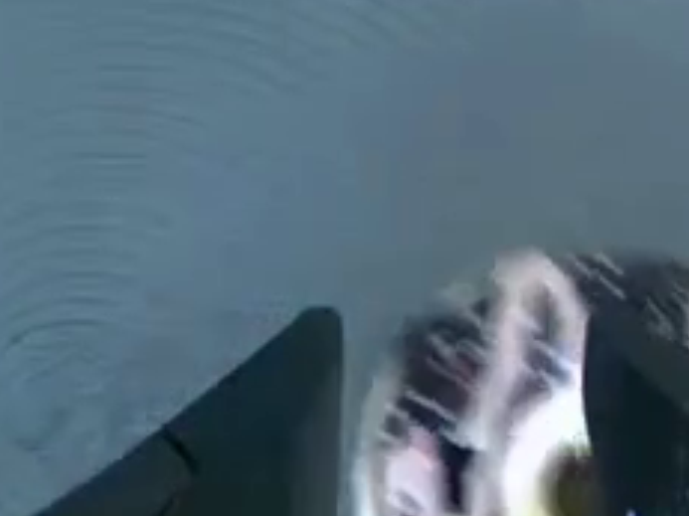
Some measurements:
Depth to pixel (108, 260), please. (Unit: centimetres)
20.6cm
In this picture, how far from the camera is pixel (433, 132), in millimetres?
201mm
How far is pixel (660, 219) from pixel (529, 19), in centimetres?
5.2cm
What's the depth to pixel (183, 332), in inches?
7.9in
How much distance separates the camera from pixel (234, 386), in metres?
0.083m
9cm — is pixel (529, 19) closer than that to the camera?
Nope
